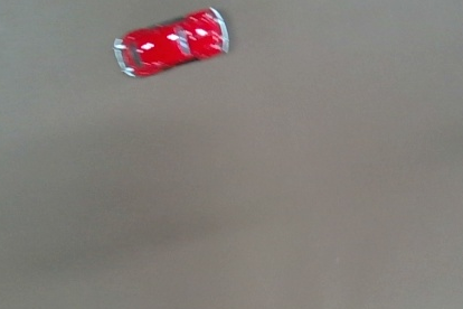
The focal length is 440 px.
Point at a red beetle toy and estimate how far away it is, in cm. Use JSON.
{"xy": [196, 36], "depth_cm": 44.9}
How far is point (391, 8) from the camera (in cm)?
44.7
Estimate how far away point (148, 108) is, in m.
0.490
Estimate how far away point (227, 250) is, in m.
0.571
